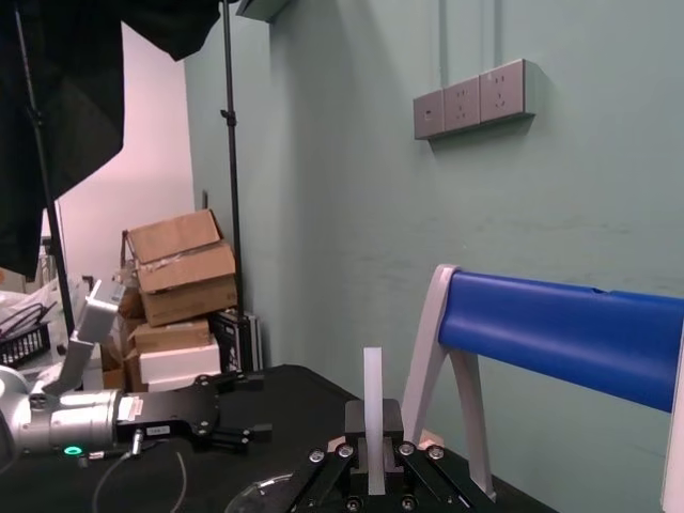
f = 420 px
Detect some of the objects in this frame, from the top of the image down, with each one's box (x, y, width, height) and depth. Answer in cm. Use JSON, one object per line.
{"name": "wall power socket", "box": [480, 59, 60, 64], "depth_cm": 70.7}
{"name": "wall power socket", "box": [444, 77, 36, 56], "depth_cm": 78.7}
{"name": "wall power socket", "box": [414, 90, 31, 50], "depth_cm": 86.1}
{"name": "brown cardboard box", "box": [127, 211, 109, 116], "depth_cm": 176.9}
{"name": "blue and white rack", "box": [402, 265, 282, 248], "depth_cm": 26.9}
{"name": "brown cardboard box", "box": [133, 320, 76, 34], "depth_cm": 173.3}
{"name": "black plastic basket", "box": [0, 323, 50, 46], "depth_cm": 111.2}
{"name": "white box", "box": [140, 341, 80, 43], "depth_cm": 169.7}
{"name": "white box", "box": [147, 374, 51, 18], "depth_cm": 167.3}

